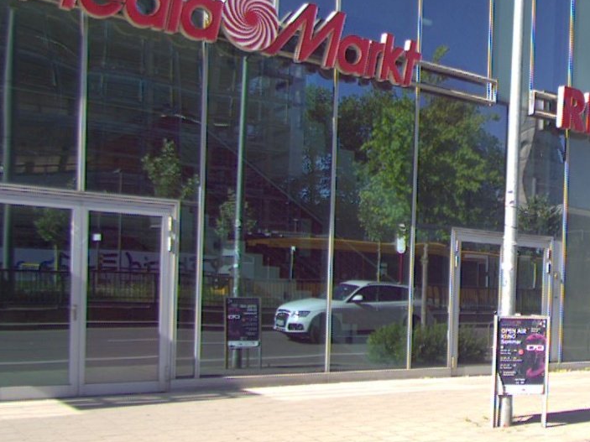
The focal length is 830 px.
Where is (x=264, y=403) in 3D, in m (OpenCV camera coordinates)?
(-0.34, 2.13, 10.24)

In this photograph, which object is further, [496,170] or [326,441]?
[496,170]

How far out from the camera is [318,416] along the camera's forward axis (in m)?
9.45

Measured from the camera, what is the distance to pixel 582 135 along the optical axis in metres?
15.4

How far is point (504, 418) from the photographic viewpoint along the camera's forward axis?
918 centimetres

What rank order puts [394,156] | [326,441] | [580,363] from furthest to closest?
[394,156]
[580,363]
[326,441]

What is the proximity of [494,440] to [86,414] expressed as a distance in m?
4.36

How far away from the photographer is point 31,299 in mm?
29358

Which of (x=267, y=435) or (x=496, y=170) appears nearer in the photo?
(x=267, y=435)

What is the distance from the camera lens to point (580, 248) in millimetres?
15296

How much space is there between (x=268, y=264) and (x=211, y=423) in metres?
3.89

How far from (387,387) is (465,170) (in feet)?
21.0

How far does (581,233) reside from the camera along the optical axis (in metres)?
15.3

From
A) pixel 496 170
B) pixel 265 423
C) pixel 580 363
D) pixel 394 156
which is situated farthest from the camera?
pixel 394 156

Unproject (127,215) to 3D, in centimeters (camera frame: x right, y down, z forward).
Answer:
(-201, -3, 1112)

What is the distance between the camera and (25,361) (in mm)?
16753

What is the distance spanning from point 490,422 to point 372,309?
13.8m

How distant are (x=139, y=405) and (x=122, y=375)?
3.46 m

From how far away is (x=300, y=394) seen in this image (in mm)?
11040

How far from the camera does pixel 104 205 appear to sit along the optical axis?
36.1 ft

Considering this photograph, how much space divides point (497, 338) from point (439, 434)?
131cm

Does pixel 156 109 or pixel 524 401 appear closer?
pixel 524 401

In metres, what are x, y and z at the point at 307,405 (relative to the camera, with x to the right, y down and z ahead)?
(0.16, 2.15, 10.17)
